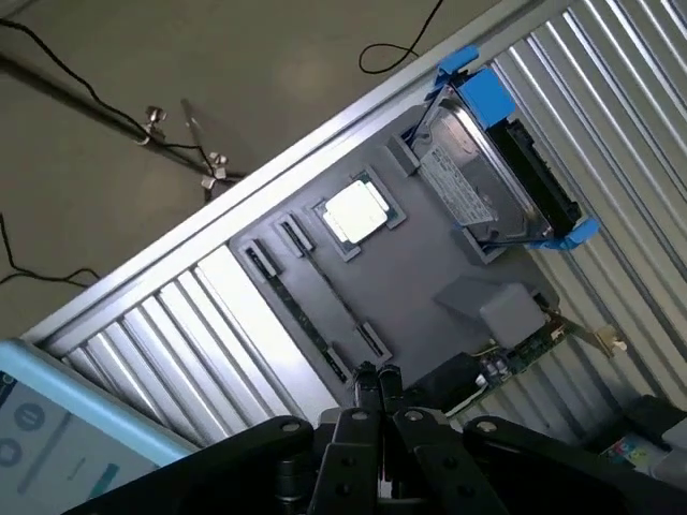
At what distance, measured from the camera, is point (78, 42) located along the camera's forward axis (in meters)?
1.22

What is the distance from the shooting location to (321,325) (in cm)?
36.5

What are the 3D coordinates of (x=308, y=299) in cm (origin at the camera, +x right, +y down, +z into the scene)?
(-2.9, 3.2, 36.5)

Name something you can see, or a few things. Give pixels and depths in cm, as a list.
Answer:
- grey holder (429,268): 36.4 cm
- ram (304,319): 35.5 cm

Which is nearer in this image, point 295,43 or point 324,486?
point 324,486

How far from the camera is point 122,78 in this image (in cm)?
121.7

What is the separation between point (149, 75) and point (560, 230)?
4.313 feet

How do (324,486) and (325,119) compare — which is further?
(325,119)

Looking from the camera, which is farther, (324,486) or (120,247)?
(120,247)

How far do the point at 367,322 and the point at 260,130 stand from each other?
38.83 inches

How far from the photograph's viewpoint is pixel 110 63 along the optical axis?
1.22 m

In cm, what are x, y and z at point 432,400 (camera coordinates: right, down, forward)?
(6.4, 9.9, 30.1)

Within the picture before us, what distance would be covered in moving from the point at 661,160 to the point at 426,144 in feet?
0.80

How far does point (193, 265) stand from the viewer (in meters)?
0.37

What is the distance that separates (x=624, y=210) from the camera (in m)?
0.37

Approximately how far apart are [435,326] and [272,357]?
0.14 metres

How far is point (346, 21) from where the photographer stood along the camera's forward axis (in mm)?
1220

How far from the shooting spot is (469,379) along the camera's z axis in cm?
29.7
